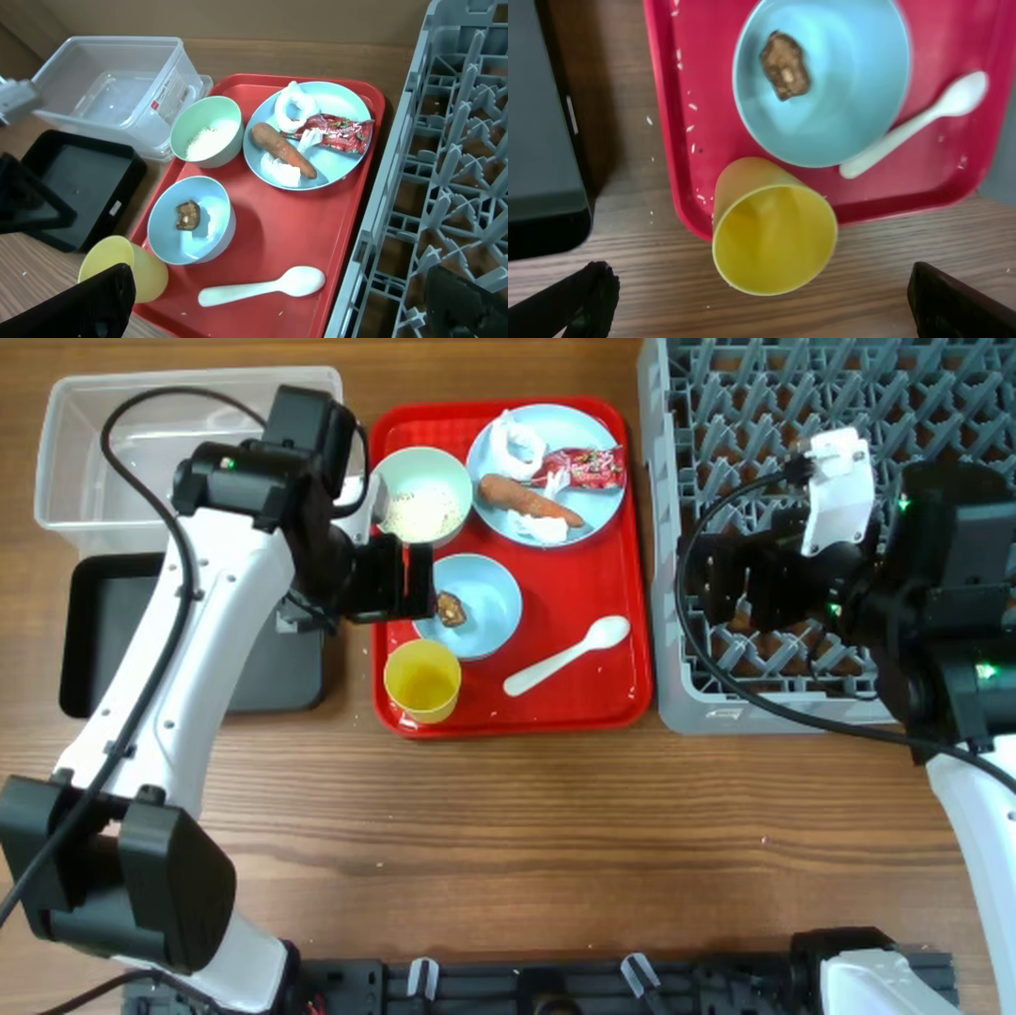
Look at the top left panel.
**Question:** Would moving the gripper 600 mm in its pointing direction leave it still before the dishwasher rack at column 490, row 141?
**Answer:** no

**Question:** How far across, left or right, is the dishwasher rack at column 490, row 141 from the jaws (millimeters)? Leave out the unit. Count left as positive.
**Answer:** -252

